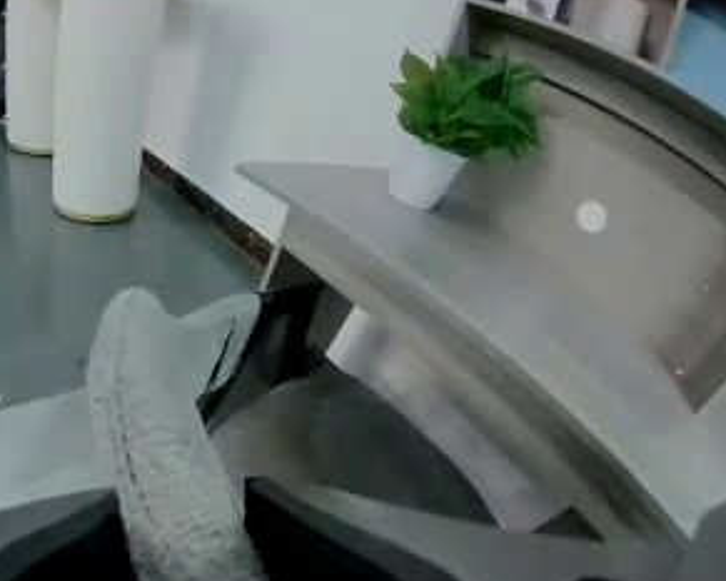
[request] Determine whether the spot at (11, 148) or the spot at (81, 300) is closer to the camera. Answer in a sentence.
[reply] Of the spot at (11, 148) and the spot at (81, 300), the one in front from the camera's view is the spot at (81, 300).
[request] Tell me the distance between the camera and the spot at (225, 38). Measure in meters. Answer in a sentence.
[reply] The spot at (225, 38) appears at a camera distance of 0.993 meters.
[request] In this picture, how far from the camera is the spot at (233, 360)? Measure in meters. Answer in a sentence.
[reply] From where the picture was taken, the spot at (233, 360) is about 0.340 meters away.
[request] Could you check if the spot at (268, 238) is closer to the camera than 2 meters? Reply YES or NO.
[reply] YES.
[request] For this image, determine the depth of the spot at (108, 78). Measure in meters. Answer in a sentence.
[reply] The estimated depth of the spot at (108, 78) from the camera is 0.733 meters.
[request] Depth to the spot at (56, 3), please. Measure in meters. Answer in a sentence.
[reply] The spot at (56, 3) appears at a camera distance of 0.842 meters.
